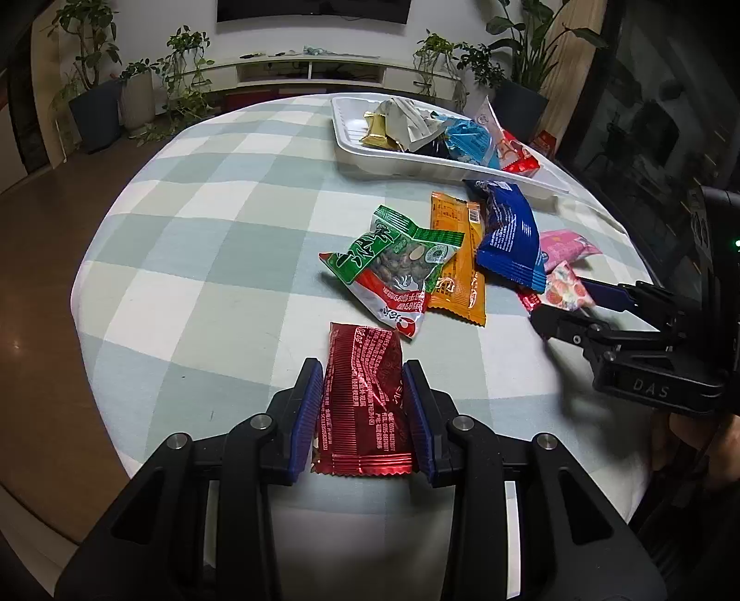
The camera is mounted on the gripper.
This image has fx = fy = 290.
> I'd like the distance from the camera to the dark red foil snack packet seen at (363,397).
101 millimetres
> The green nut bag seen at (393,263) is how far from the camera?
156 millimetres
> what depth is the orange packet seen at (457,268) at
170 millimetres
> Checking: how far is the checked tablecloth seen at (208,241) from my camera right now?
165 millimetres
> What is the depth value of the surface at (360,265)?
149 millimetres
> How far does the surface at (522,403) sit from the green nut bag seen at (393,263)?
106 millimetres
> Which is the more distant of the surface at (426,531) and the surface at (278,350)?
the surface at (278,350)
> Work out how far the surface at (341,379) is from the camera's viewpoint.
107 millimetres
